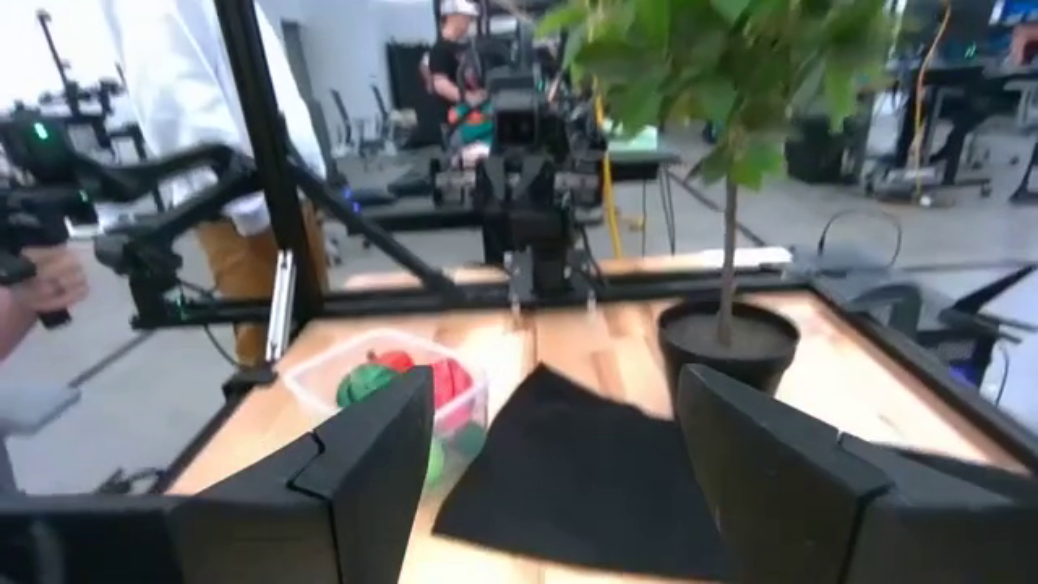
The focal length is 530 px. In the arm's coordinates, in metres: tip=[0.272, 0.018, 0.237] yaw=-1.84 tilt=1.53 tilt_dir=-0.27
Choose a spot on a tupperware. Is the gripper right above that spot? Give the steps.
Tupperware: at (461, 412)
Where the gripper would land: below the image
Offset right in the image ≈ -0.067 m
Offset up in the image ≈ 0.262 m
Image right, in the arm's axes = (cos(yaw), sin(yaw)) = (cos(-1.84), sin(-1.84)) = (-0.266, -0.964)
Image up, in the arm's axes = (-sin(yaw), cos(yaw)) = (0.964, -0.266)
Move = offset right × image right + offset up × image up = -0.067 × (-0.266, -0.964) + 0.262 × (0.964, -0.266) = (0.270, -0.005) m
New position = tip + move = (0.272, 0.018) + (0.270, -0.005) = (0.542, 0.013) m
Length of the move = √(0.270² + (-0.005)²) = 0.270 m
Lined up (within 0.02 m)? 0.270 ≥ 0.02, so no
